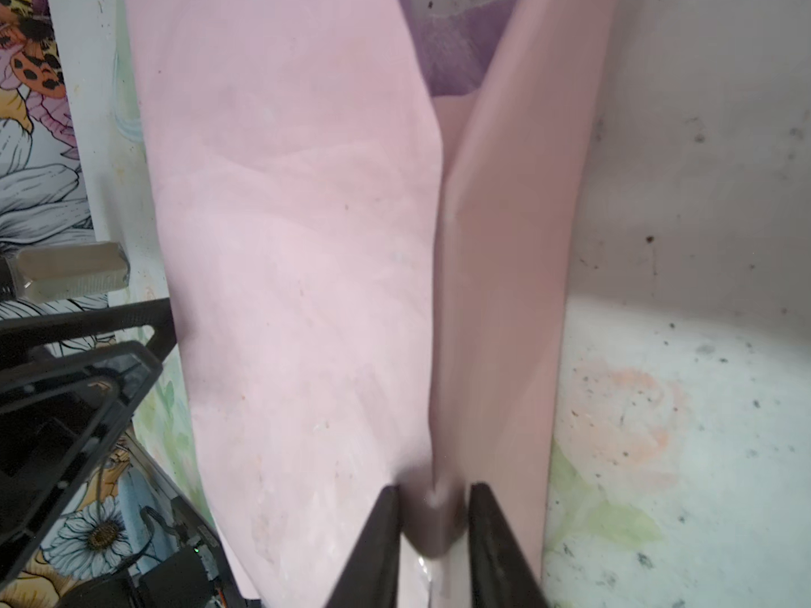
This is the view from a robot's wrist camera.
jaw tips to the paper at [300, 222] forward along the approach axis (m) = 0.027
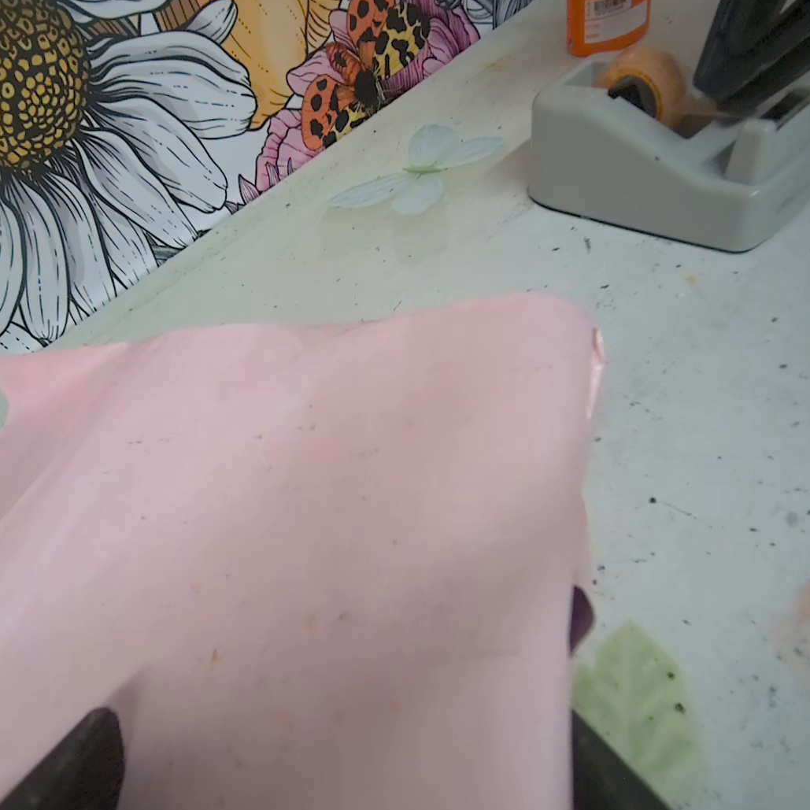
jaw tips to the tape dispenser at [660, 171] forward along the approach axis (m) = 0.190
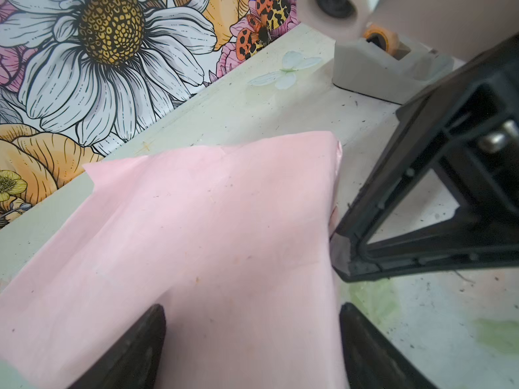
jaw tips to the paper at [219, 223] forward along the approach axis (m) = 0.039
